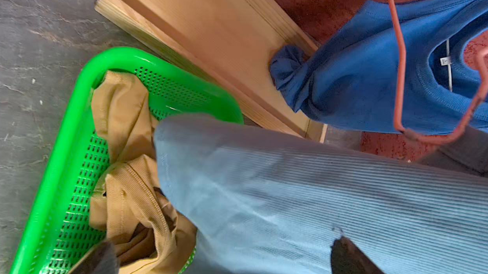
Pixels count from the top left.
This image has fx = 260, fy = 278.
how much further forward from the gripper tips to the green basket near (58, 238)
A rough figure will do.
19 cm in the pointing direction.

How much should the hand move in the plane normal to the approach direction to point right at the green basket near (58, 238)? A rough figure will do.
The sideways and vertical offset from the gripper's axis to the green basket near (58, 238) is 23 cm left and 24 cm down.

